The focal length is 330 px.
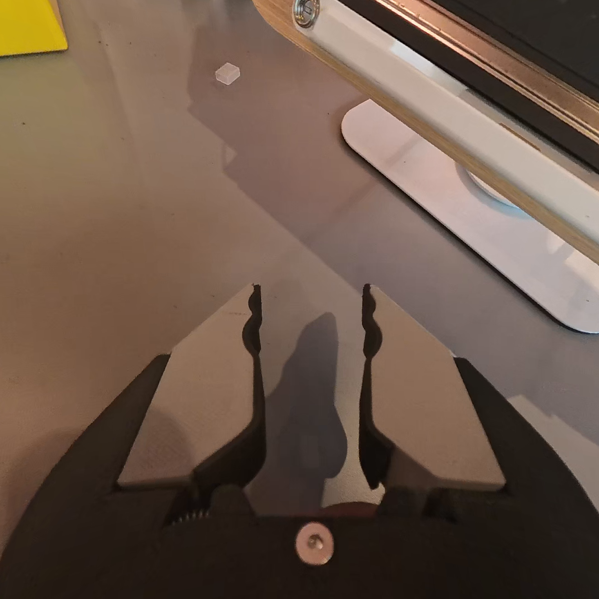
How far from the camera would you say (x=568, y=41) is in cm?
10.8

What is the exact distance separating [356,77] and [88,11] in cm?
26.5

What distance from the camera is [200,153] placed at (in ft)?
0.74

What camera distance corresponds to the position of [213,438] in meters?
0.07

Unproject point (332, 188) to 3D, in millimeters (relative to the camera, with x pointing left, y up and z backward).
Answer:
(-23, 73, -223)

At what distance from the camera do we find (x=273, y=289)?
0.609 ft

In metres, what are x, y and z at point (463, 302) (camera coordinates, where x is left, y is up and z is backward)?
(-0.097, -0.003, -0.191)

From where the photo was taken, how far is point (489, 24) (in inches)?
4.67

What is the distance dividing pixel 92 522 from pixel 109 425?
0.02m

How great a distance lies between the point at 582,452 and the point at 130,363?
0.756 ft

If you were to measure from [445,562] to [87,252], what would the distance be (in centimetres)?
20.7

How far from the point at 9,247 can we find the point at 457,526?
23.4cm

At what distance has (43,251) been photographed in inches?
7.30

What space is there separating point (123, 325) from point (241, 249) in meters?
0.07

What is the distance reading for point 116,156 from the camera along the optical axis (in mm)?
219

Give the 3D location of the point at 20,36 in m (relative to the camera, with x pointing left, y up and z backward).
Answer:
(0.187, 0.176, -0.241)

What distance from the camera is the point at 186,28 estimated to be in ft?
0.94

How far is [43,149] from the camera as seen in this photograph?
0.712 ft
